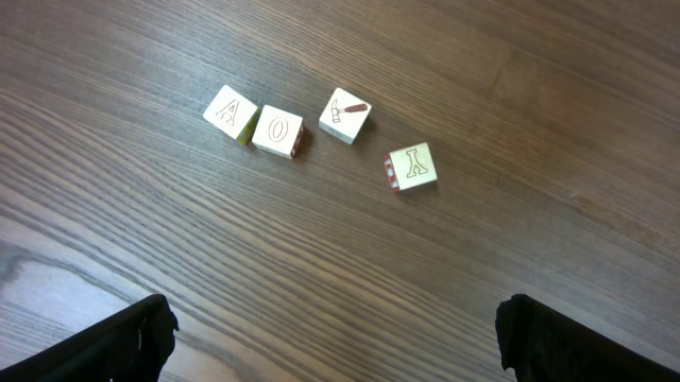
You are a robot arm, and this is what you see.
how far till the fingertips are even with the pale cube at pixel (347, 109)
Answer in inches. Roughly 7.4 in.
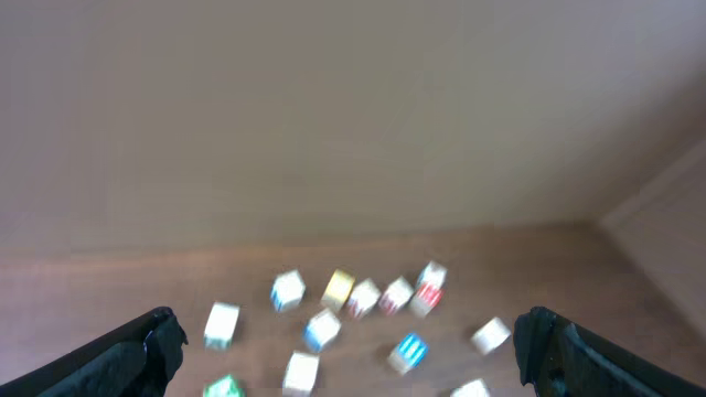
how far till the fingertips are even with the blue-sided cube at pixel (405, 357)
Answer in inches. Roughly 9.3 in.
